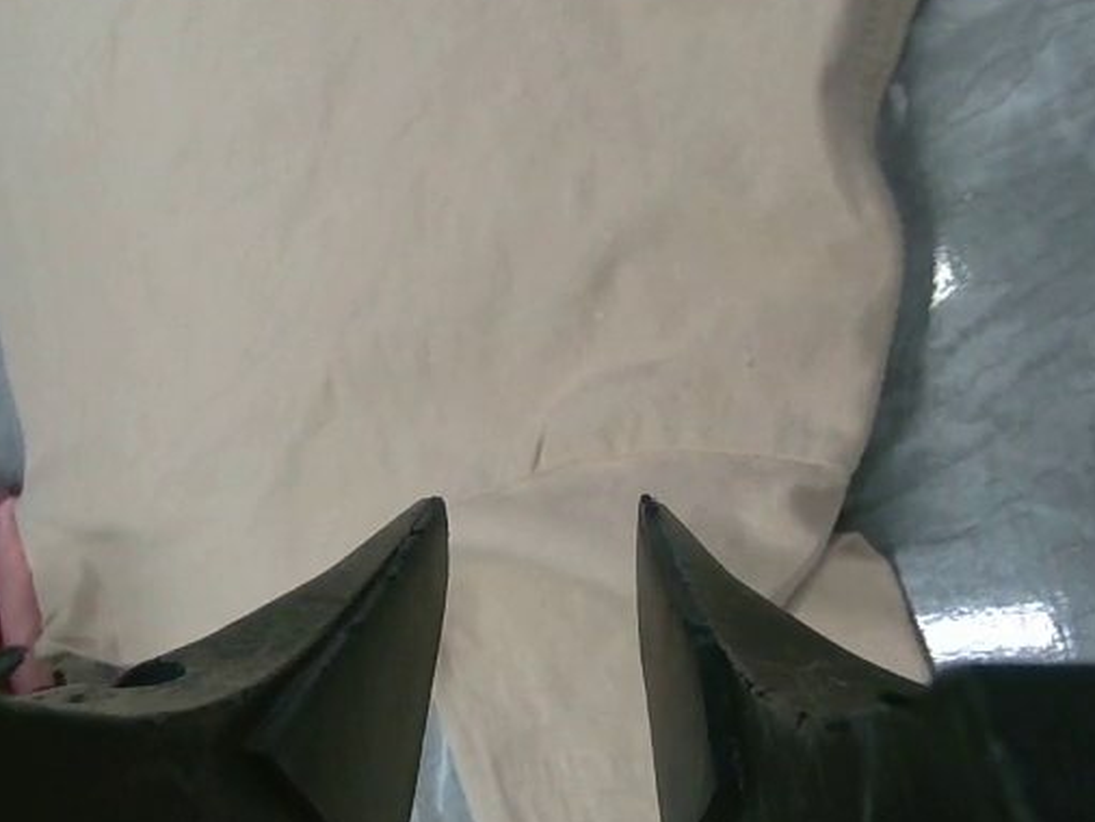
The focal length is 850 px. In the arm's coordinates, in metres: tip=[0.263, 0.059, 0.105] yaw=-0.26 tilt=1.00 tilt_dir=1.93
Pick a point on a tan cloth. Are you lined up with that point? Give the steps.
Tan cloth: at (381, 202)
Where the gripper would land if it went straight down: (796, 454)
Offset right in the picture ≈ -0.169 m
Offset up in the picture ≈ 0.076 m
Picture right, in the arm's axes = (cos(yaw), sin(yaw)) = (cos(-0.26), sin(-0.26)) = (0.966, -0.257)
Picture up, in the arm's axes = (-sin(yaw), cos(yaw)) = (0.257, 0.966)
Move = offset right × picture right + offset up × picture up = -0.169 × (0.966, -0.257) + 0.076 × (0.257, 0.966) = (-0.144, 0.117) m
Goal = tip + move = (0.263, 0.059) + (-0.144, 0.117) = (0.119, 0.176) m
Length of the move = √((-0.144)² + 0.117²) = 0.186 m
Lined up (within 0.02 m)? 0.186 ≥ 0.02, so no
